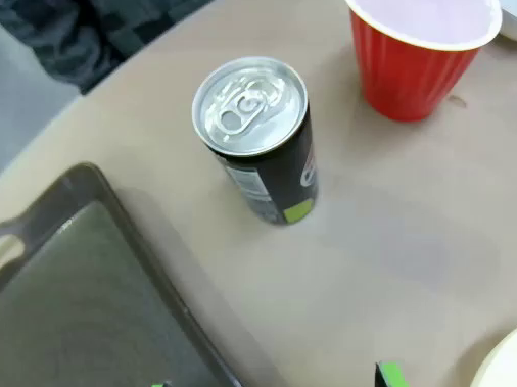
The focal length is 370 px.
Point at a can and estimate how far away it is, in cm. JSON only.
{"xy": [251, 105], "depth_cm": 15.0}
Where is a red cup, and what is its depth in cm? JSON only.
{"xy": [408, 73], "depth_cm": 18.5}
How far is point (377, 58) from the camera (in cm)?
19.0
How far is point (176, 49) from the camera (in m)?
0.291
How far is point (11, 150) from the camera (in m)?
1.345
